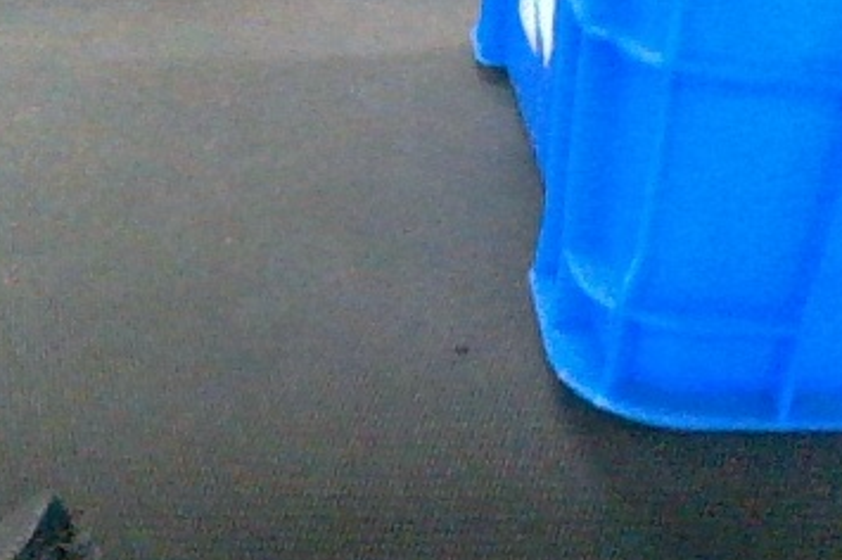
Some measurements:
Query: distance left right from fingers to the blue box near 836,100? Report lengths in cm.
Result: right 7.7
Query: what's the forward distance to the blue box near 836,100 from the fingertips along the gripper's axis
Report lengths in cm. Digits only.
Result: 10.9
